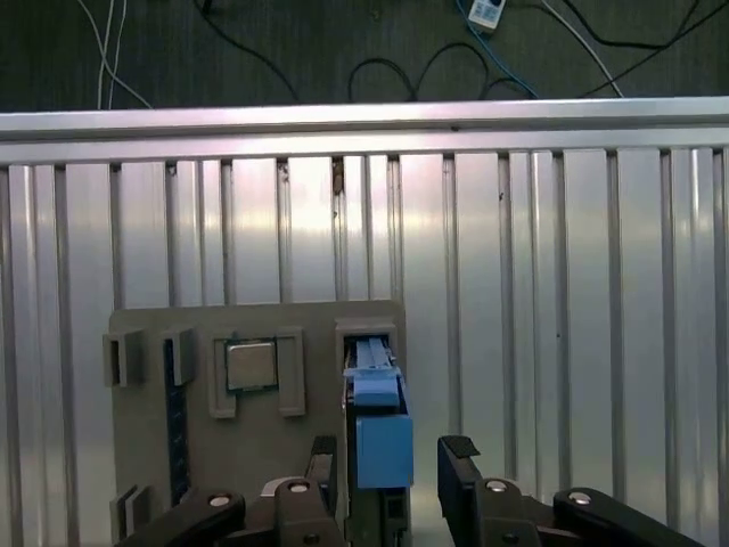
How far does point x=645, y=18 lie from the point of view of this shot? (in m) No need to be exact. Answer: Approx. 1.20 m
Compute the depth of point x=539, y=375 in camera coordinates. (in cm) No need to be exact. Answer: Approx. 33 cm
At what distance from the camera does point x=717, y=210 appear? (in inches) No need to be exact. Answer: Approx. 13 in
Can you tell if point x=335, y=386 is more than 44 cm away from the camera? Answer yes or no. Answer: No
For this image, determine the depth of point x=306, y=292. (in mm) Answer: Approx. 325 mm
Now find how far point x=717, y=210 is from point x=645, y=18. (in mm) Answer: Approx. 1188 mm
